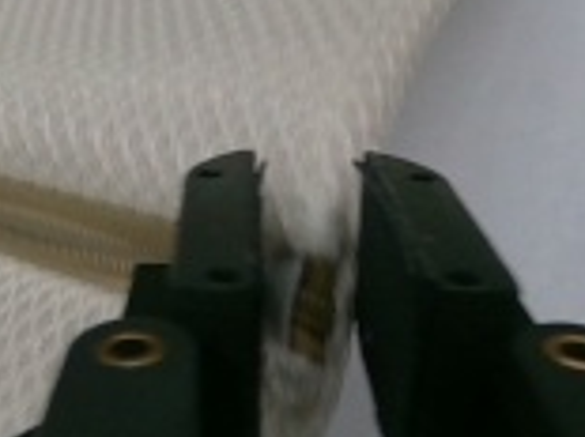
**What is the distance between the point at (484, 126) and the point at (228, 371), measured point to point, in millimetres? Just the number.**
122

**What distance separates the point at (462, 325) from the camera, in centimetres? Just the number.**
8

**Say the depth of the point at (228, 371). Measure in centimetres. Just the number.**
8

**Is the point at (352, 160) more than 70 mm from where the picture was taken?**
Yes.

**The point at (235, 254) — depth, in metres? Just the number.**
0.08

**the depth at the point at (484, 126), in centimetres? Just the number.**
18

